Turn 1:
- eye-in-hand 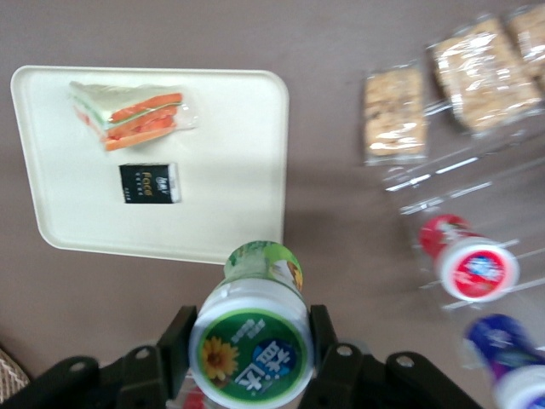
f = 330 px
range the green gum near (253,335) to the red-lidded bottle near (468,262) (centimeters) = 21.5
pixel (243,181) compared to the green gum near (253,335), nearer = green gum near (253,335)
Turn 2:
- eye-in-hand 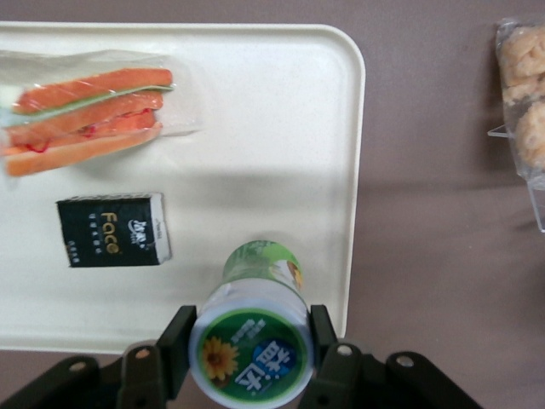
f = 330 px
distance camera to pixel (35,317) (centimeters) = 29.5
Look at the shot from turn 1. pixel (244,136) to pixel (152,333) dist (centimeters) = 36.7
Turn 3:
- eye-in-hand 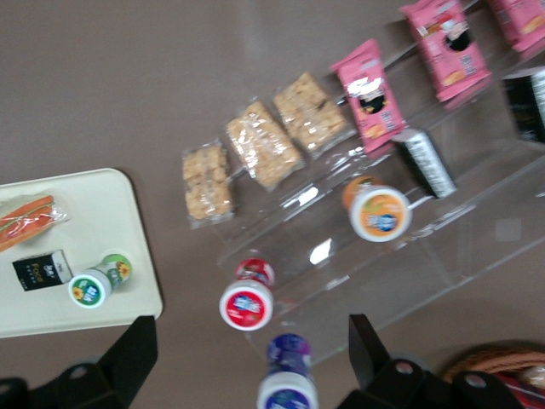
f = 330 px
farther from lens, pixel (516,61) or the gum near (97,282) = gum near (97,282)
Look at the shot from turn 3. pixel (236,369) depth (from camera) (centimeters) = 57.5
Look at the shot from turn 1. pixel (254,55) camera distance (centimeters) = 40.3
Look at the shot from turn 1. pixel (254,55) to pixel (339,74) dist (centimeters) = 10.8
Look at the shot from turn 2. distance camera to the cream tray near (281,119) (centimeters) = 24.6
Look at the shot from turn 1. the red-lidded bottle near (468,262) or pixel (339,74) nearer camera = red-lidded bottle near (468,262)
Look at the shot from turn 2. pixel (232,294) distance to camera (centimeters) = 13.6
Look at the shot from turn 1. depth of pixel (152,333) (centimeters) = 54.8
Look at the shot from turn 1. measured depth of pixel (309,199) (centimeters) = 44.7
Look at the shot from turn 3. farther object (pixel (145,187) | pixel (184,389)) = pixel (184,389)
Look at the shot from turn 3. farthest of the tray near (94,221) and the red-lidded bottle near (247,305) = tray
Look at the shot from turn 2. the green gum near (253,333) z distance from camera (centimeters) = 13.2
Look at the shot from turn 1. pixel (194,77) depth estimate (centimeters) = 41.8
